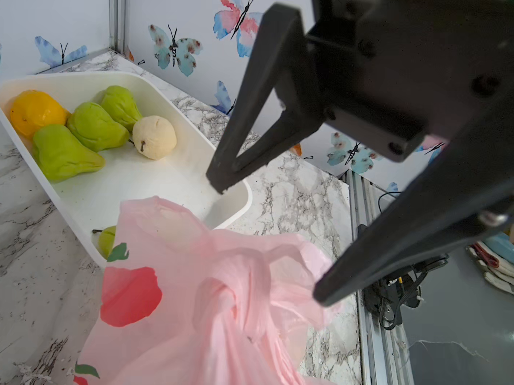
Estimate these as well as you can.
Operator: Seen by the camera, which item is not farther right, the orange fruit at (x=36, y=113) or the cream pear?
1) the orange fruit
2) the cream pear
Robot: 1
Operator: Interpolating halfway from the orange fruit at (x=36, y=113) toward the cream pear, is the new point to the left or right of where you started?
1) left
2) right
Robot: 2
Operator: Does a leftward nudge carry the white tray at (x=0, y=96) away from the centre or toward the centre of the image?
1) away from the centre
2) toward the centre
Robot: 1
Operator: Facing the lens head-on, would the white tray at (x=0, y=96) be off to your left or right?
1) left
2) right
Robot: 2
